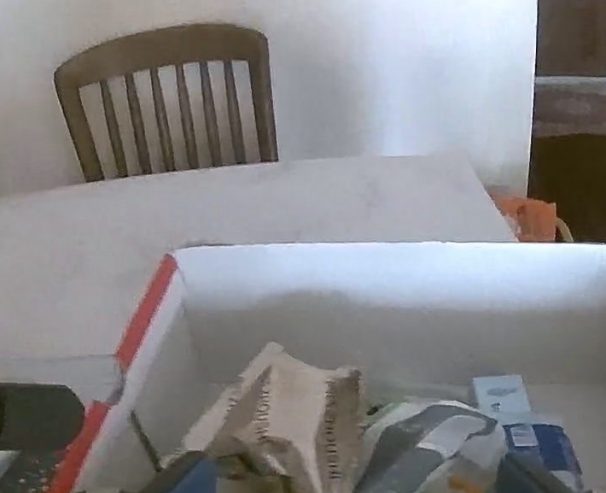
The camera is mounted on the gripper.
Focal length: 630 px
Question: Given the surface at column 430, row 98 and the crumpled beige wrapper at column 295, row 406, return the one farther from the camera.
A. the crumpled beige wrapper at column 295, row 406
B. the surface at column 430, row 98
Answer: B

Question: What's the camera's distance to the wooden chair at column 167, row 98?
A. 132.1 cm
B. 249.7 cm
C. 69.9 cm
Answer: A

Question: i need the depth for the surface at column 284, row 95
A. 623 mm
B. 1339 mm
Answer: B

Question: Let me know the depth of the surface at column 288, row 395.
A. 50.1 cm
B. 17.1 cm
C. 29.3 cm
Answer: C

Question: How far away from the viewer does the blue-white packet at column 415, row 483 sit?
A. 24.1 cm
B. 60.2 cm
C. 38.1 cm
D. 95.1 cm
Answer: A

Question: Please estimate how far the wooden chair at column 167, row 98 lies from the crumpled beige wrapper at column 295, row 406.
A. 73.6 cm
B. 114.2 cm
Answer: B

